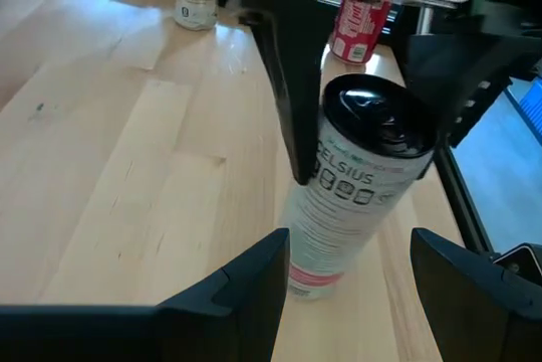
<question>Moving at the same steady speed straight from the camera, which could the gripper reach first, the red can @ (361, 18) or the tall can @ (377, 132)?</question>
<answer>the tall can</answer>
<question>To move the red can @ (361, 18) toward the middle of the image, do I slide it left or right?</question>
<answer>left</answer>
<question>At a constant speed, which of the tall can @ (377, 132) or the red can @ (361, 18) would the camera reach later if heading straight for it?</question>
<answer>the red can</answer>
